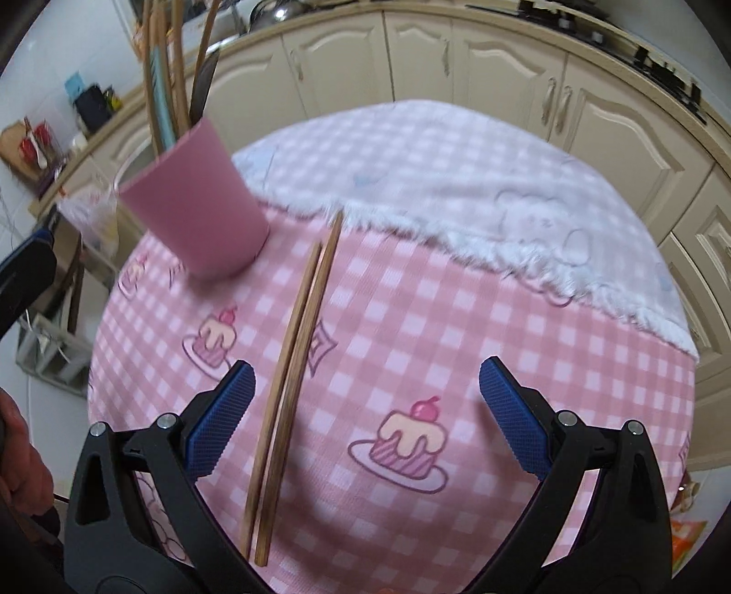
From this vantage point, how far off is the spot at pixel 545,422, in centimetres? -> About 6.4 cm.
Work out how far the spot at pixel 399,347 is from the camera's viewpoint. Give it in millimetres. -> It's roughly 156 mm from the lens.
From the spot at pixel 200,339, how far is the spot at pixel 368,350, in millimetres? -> Straight line: 124 mm.
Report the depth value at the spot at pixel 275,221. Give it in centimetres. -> Its depth is about 22.2 cm.
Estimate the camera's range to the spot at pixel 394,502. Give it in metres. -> Approximately 0.113 m.
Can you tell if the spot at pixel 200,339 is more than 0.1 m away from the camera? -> yes
